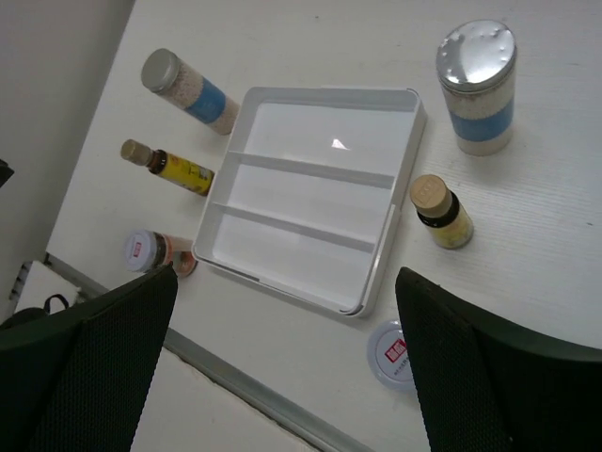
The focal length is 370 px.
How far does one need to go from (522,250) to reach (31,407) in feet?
1.36

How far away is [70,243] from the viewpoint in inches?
30.17

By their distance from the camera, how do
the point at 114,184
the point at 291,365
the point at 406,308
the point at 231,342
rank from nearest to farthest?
the point at 406,308
the point at 291,365
the point at 231,342
the point at 114,184

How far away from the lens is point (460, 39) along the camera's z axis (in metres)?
0.30

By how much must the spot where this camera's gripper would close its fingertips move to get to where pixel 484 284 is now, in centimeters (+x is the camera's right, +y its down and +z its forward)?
(20.0, 4.0, 23.6)

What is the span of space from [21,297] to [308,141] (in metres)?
0.73

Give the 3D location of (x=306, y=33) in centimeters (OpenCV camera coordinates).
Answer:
(0.8, -30.7, 56.7)

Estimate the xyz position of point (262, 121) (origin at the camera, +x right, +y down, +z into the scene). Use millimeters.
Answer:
(-59, -169, 570)

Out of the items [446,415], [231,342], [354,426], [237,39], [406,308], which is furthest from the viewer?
[237,39]

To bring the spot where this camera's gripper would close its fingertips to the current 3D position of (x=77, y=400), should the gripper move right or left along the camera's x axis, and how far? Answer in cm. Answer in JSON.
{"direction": "left", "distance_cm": 4.5}

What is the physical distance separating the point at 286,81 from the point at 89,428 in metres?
0.55

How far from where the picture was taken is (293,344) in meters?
0.48

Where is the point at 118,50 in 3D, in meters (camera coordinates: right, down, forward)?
(-0.408, -0.405, 0.816)

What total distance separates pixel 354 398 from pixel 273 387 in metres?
0.11

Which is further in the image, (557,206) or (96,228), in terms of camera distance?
(96,228)

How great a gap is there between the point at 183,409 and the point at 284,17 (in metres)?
0.63

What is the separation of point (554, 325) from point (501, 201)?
0.13 m

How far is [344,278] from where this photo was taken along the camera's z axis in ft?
1.49

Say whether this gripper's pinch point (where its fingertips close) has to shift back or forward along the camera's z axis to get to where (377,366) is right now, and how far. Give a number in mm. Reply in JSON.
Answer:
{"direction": "forward", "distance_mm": 182}

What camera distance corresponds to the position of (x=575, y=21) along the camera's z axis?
0.39 m

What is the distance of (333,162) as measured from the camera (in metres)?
0.50

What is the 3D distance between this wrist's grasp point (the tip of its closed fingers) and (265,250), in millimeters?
373

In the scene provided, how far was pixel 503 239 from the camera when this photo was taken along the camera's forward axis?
38.5 centimetres

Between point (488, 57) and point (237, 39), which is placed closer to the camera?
point (488, 57)

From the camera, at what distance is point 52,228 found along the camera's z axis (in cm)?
84.7

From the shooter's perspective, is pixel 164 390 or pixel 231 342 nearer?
pixel 231 342

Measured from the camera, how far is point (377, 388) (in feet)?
1.37
